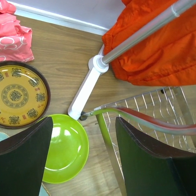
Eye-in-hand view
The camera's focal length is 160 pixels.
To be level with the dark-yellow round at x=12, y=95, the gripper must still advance 15.1 centimeters.
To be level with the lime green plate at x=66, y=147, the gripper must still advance 7.6 centimeters.
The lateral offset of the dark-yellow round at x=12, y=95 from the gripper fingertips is 16.5 centimeters left.
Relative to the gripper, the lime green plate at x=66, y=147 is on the left.
